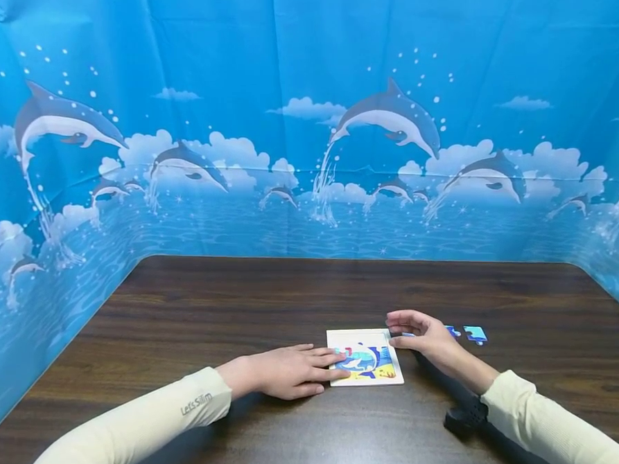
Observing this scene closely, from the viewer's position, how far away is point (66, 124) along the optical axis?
538 mm

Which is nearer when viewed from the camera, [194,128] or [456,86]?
[456,86]

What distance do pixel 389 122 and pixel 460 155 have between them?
5.84 inches

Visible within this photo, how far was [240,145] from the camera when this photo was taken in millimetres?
612

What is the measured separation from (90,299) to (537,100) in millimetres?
883

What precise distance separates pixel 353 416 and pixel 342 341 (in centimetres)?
12.9

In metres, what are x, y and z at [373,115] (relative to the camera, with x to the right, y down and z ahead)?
(0.112, -0.227, 0.563)

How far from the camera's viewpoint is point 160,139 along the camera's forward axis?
2.046ft

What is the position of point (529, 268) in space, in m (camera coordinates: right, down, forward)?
(0.486, 0.090, 0.718)

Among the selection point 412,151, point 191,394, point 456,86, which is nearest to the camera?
point 191,394

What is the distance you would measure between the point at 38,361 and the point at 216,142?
1.613 ft

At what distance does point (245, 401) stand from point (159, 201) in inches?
18.57

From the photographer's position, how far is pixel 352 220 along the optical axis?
704 mm

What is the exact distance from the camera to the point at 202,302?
2.130 feet

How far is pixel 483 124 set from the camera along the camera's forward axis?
549 mm

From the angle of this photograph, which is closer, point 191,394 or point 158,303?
point 191,394

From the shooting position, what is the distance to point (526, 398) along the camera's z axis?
0.37 meters

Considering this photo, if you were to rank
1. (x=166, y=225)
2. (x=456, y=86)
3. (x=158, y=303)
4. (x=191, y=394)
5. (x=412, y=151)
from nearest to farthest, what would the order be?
(x=191, y=394) < (x=456, y=86) < (x=412, y=151) < (x=158, y=303) < (x=166, y=225)

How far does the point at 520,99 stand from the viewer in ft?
1.71

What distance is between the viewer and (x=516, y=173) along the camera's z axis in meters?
0.60

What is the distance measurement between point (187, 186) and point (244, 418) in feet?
1.56

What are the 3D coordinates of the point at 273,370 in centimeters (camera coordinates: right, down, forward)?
(-4.8, 20.8, 44.8)

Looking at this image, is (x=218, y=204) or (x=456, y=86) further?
(x=218, y=204)
